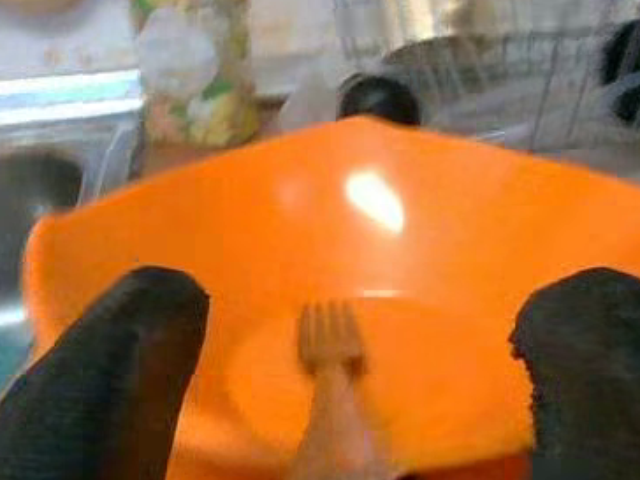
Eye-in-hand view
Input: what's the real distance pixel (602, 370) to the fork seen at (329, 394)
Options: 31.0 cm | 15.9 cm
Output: 15.9 cm
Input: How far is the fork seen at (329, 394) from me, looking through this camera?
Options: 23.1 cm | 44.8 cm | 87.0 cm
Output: 23.1 cm
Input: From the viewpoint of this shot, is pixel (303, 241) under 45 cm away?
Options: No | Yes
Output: Yes
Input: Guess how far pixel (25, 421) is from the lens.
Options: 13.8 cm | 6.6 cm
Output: 6.6 cm
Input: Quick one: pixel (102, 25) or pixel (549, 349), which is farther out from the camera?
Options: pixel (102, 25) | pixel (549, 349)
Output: pixel (102, 25)
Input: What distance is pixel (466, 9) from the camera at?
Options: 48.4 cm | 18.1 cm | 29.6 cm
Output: 48.4 cm
